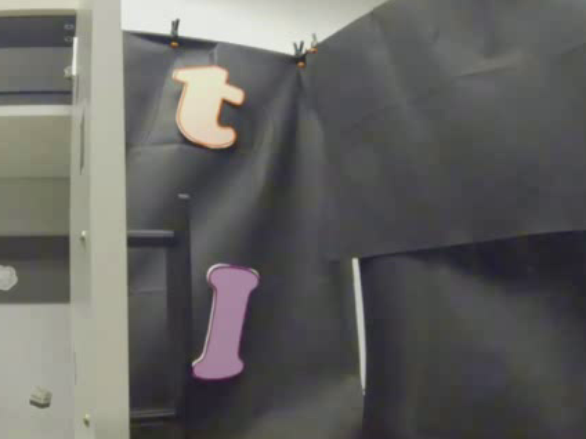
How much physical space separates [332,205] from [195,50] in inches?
23.81

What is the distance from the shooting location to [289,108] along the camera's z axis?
1201 mm

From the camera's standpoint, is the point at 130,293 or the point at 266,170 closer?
the point at 130,293

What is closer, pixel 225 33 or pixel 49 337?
pixel 49 337

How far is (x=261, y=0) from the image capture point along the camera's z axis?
1.425 meters

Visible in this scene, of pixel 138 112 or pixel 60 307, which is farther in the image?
pixel 138 112

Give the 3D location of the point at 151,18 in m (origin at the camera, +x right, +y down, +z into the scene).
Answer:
(-0.350, -0.698, 1.160)

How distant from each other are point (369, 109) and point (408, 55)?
0.607ft

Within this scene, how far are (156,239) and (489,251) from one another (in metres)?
0.746

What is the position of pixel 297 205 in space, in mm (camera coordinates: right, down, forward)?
(14, -42, 1133)

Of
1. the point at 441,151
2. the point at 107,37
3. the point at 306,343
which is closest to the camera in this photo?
the point at 107,37

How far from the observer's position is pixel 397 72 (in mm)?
966

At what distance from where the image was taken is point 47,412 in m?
0.585

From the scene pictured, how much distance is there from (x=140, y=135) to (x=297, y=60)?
58.5 cm

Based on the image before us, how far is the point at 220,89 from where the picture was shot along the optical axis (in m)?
1.127

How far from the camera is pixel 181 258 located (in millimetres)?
221

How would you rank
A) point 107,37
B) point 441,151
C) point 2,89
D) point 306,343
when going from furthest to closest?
point 306,343 > point 441,151 > point 2,89 > point 107,37

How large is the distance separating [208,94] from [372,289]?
0.676m

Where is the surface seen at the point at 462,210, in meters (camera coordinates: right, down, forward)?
(0.330, -0.032, 0.811)

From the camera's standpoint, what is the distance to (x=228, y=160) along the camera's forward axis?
1077 mm

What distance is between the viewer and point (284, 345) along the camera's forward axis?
1.032 meters

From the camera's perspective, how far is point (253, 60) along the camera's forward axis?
1.215 m

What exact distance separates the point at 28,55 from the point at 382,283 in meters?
0.859
